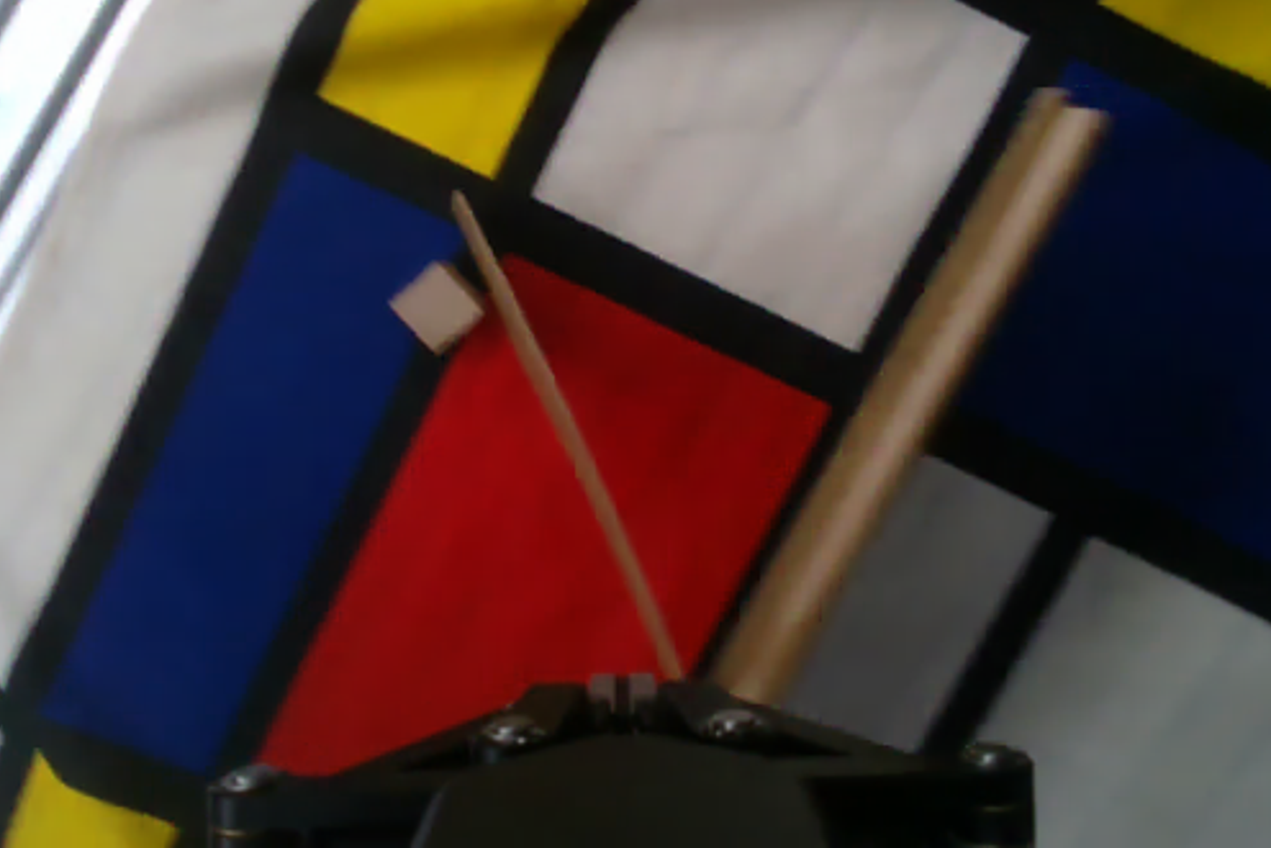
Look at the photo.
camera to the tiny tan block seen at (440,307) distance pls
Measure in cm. ~50.2 centimetres
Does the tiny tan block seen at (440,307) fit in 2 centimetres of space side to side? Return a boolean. false
